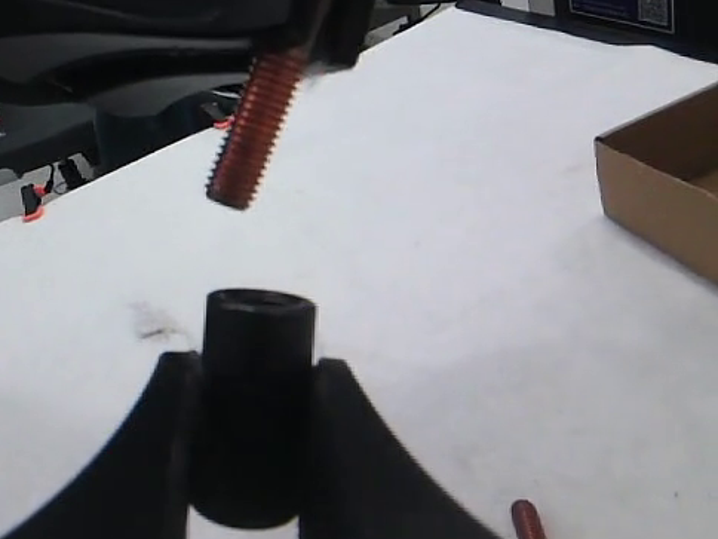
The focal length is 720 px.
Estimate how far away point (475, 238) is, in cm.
42.0
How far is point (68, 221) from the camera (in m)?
0.629
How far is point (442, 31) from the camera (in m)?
0.685
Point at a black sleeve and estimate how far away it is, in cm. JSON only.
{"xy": [255, 340], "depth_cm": 10.5}
